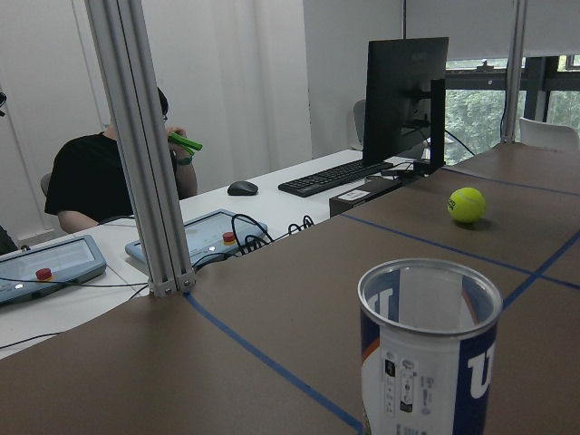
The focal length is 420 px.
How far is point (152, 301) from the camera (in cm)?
63.7
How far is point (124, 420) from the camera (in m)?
0.435
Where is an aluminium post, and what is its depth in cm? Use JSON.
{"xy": [136, 146], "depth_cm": 57.3}
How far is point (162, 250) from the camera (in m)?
0.627
